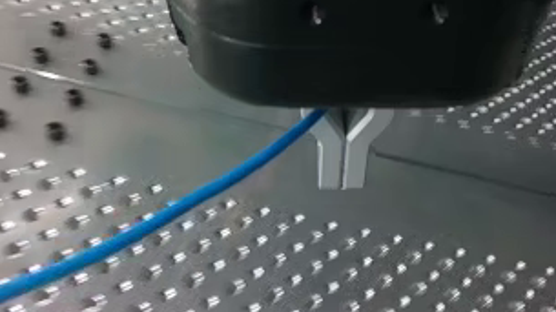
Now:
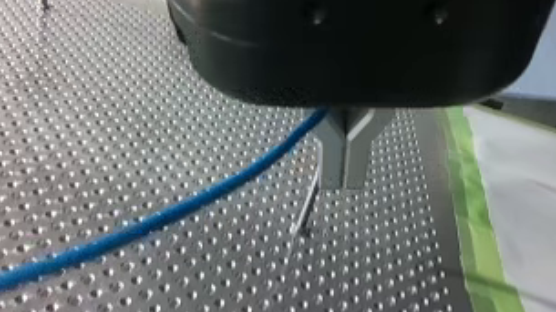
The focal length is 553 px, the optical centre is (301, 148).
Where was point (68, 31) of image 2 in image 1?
out of view
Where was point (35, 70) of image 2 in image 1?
out of view
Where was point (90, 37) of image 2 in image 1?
out of view
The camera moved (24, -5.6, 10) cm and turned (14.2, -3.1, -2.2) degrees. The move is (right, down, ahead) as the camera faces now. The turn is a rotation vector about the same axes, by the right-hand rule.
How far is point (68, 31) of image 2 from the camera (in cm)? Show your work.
Match in image 1: out of view, so can't triangulate
Depth ~ 68.8 cm
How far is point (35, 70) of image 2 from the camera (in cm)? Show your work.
Match in image 1: out of view, so can't triangulate
Depth ~ 58.8 cm
